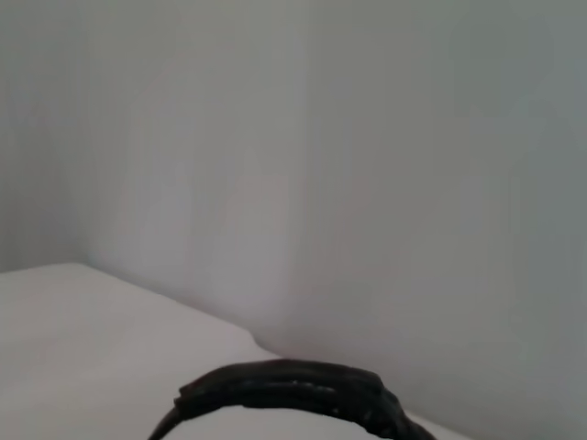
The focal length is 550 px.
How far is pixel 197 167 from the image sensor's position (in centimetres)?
66.6

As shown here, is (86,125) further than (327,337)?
Yes

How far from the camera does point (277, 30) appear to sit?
0.547 metres

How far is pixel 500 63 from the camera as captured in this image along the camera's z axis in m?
0.416

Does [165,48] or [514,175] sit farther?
[165,48]

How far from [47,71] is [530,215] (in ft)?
2.454

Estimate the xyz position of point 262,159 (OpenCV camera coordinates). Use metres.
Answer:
(-0.040, -0.067, 0.593)

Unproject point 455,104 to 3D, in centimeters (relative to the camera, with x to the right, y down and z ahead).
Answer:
(12.4, -9.3, 44.3)

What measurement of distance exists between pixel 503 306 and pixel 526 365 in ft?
0.158

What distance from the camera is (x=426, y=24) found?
17.59 inches

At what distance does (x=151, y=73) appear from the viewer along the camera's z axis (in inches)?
27.18

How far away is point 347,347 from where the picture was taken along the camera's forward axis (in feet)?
1.822

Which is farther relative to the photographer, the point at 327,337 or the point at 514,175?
the point at 327,337

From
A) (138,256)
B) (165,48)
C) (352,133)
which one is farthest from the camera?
(138,256)

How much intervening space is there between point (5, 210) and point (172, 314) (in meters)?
0.585

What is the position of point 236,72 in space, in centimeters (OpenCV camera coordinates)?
(-6.8, -15.9, 59.5)

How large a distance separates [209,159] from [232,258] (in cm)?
12.0

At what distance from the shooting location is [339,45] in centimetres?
50.4

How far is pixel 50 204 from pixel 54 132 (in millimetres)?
128

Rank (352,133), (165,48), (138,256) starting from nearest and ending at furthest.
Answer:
(352,133) < (165,48) < (138,256)

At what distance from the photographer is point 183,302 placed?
72.4cm

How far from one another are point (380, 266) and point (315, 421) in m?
0.150

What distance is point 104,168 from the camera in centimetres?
80.5
